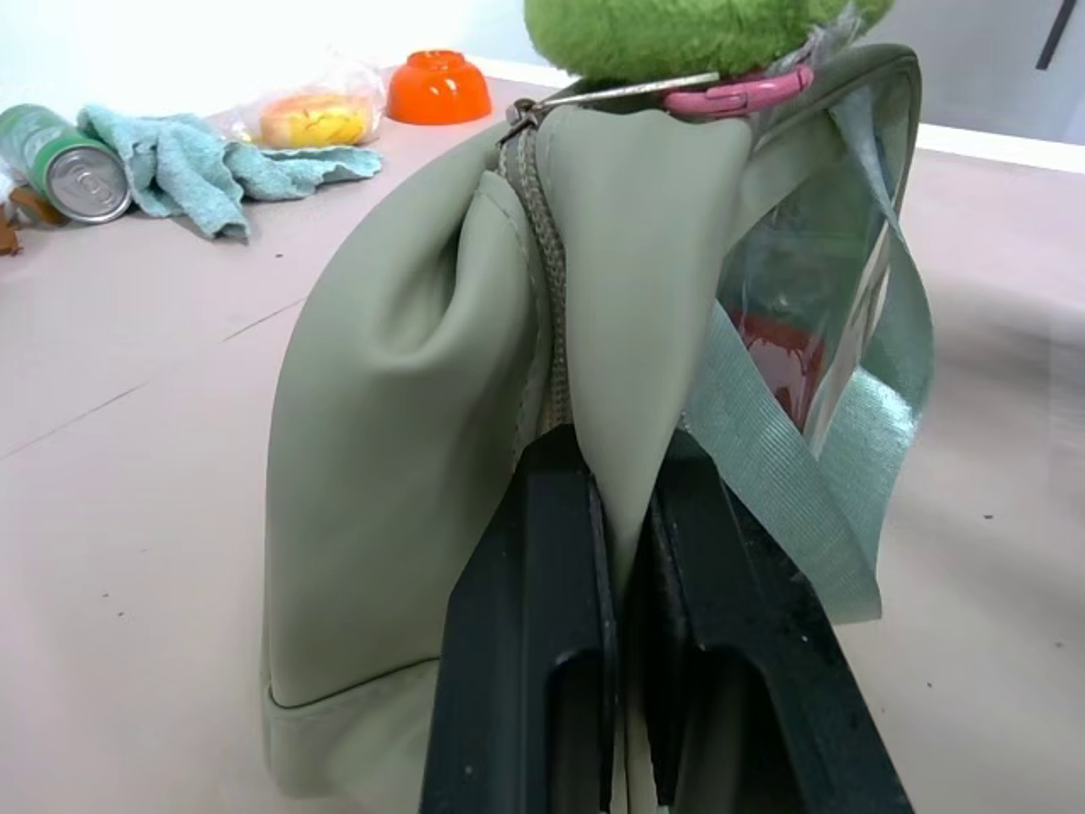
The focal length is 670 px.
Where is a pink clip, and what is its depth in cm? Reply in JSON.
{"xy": [743, 97], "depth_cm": 9.4}
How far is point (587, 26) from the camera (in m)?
0.10
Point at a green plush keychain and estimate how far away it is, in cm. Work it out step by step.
Location: (623, 41)
Edge pixels: (534, 40), (850, 40)
Span in pixels = 850 − 534 = 316 px
Physical span ≈ 5.0 cm
Distance = focal length × physical span ÷ span in pixels = 670 × 5.0 ÷ 316 = 10.6 cm
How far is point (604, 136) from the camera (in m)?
0.09
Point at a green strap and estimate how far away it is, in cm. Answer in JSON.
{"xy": [823, 504], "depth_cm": 12.5}
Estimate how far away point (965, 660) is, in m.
0.20
